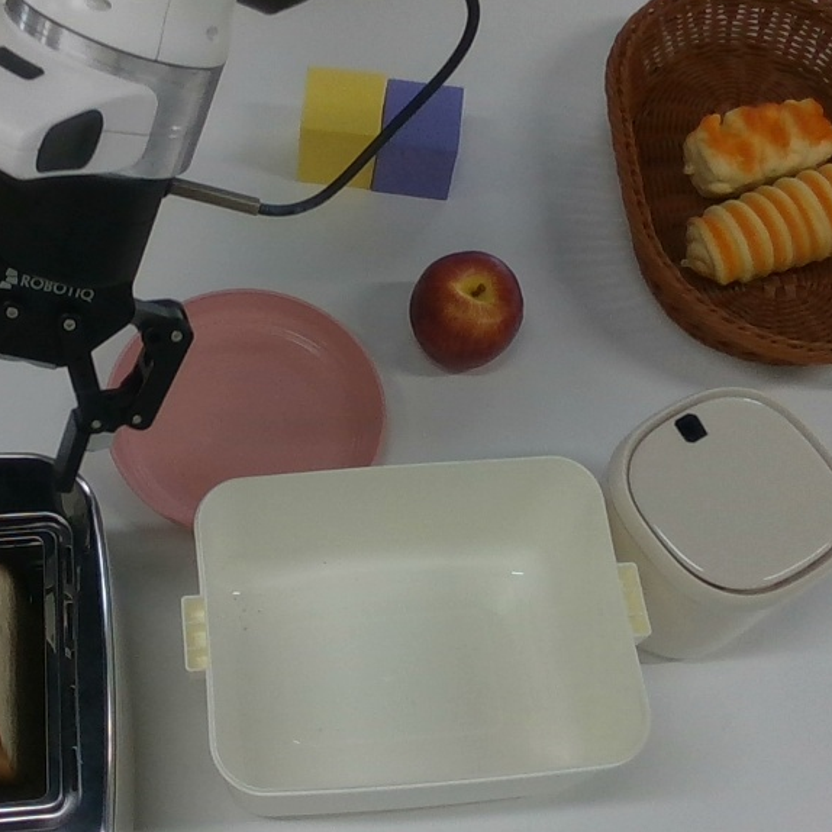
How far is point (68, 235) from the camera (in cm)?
51.6
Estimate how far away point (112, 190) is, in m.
0.512
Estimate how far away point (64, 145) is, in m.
0.465
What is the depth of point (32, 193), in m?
0.508
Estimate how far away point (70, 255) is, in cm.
52.1
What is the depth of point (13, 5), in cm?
48.7
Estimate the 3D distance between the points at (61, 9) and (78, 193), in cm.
7.0
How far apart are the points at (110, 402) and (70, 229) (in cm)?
11.2
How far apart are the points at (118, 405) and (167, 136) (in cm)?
14.7
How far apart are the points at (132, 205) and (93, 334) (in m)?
0.075
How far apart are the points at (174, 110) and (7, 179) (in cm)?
7.4
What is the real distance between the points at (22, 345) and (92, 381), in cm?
3.5
